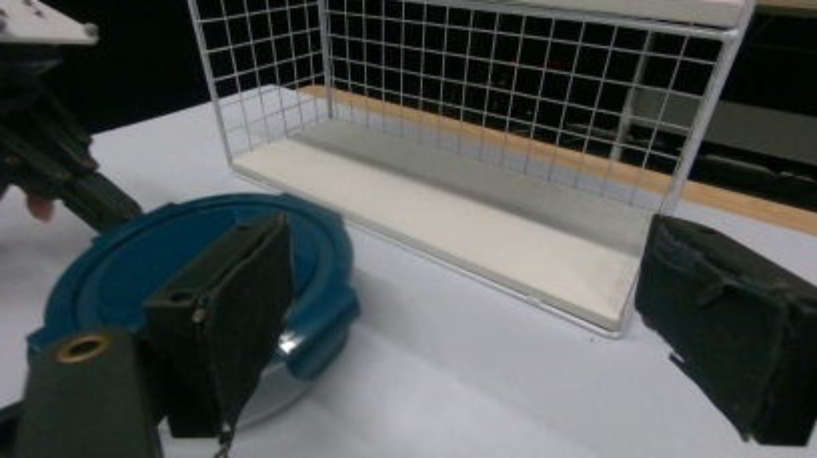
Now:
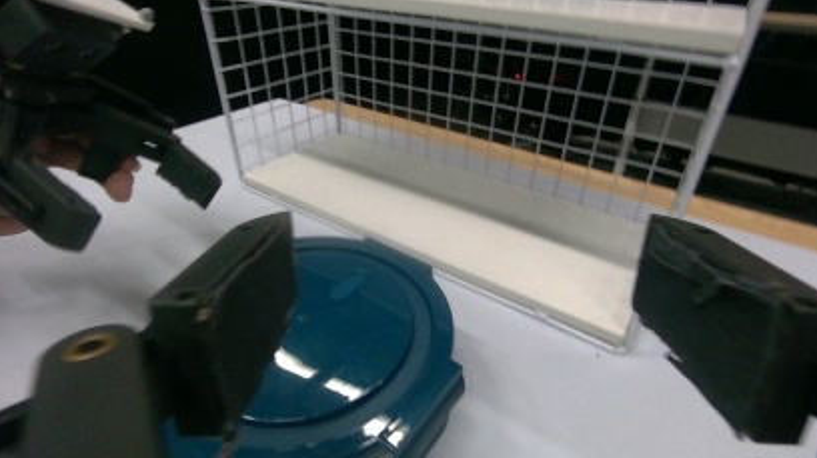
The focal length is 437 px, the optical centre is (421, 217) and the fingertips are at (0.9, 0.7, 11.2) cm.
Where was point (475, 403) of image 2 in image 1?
[458, 383]
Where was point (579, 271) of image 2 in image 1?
[572, 255]
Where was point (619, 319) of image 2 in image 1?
[613, 303]
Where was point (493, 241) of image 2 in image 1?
[485, 225]
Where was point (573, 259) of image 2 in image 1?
[566, 243]
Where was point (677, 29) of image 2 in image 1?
[676, 0]
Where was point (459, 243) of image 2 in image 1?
[451, 227]
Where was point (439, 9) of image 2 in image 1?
out of view
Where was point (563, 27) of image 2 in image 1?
[558, 1]
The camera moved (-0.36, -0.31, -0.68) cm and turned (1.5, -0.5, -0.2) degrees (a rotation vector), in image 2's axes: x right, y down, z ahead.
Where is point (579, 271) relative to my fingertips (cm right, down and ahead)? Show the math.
Match in image 1: (572, 255)
Lens distortion: small
Without the rotation = (572, 255) rotated by (-1.5, 0.5, 0.2) degrees = (577, 267)
Disparity in y = 267 - 271 = -4 px, too small to triangulate
Estimated depth ≈ 34.0 cm
Right of the camera = (x - centre x) · depth / focal length = (579 - 421) · 34.0 / 437 = 12.3 cm
Down from the camera = (y - centre y) · depth / focal length = (271 - 217) · 34.0 / 437 = 4.2 cm
From the fingertips = (right, down, depth) - fingertips = (12.3, 4.2, 34.0) - (0.9, 0.7, 11.2) = (11.4, 3.5, 22.8) cm
Between the fingers? no
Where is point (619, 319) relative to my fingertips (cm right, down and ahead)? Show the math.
Match in image 1: (613, 303)
Lens distortion: small
Without the rotation = (613, 303) rotated by (-1.5, 0.5, 0.2) degrees = (618, 316)
Disparity in y = 316 - 319 = -3 px, too small to triangulate
Estimated depth ≈ 29.7 cm
Right of the camera ≈ 13.6 cm
Down from the camera ≈ 7.0 cm
From the fingertips = (right, down, depth) - fingertips = (13.6, 7.0, 29.7) - (0.9, 0.7, 11.2) = (12.7, 6.3, 18.5) cm
Between the fingers? no
